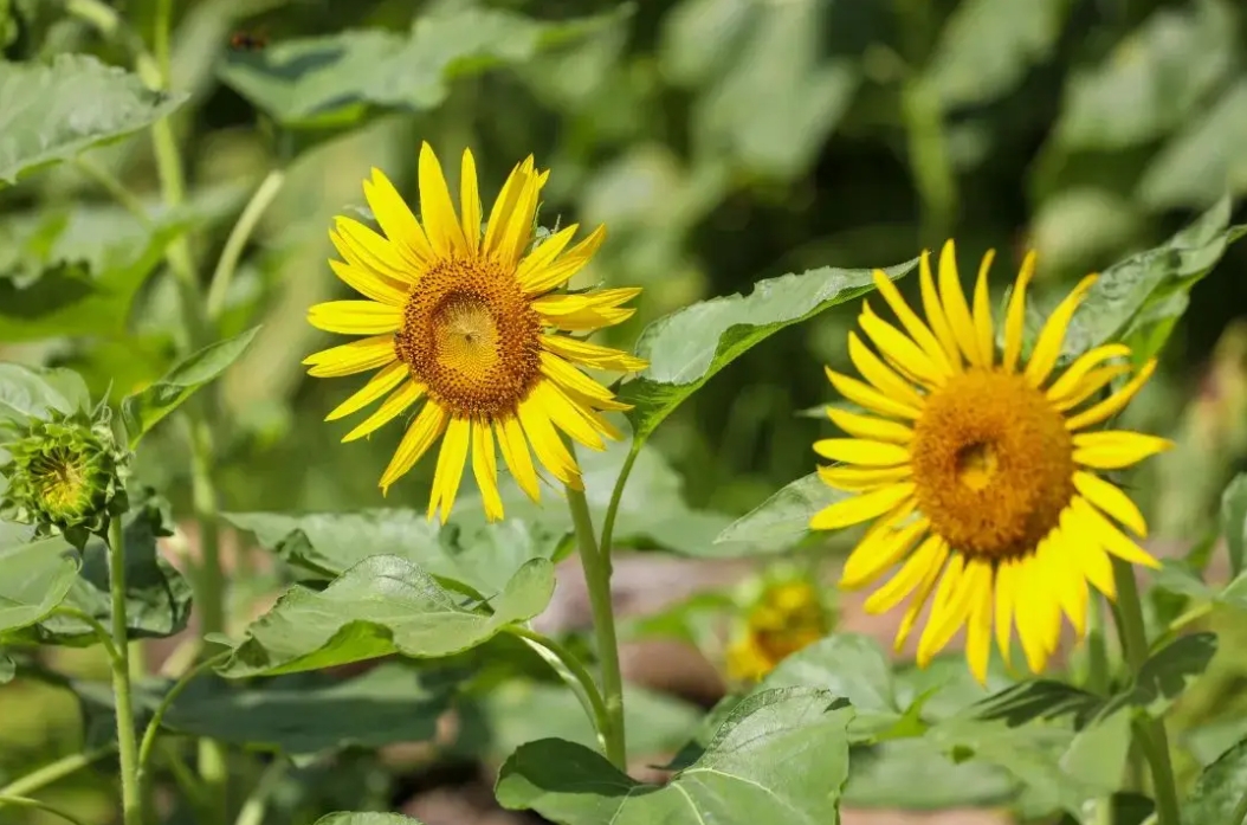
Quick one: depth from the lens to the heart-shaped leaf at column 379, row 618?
77.0cm.
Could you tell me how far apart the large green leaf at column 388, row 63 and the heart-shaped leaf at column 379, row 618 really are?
44.0cm.
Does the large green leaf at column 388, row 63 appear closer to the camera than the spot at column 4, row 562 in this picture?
No.
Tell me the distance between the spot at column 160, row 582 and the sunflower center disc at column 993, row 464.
32.5cm.
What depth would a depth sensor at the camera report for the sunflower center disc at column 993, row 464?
81.8cm.
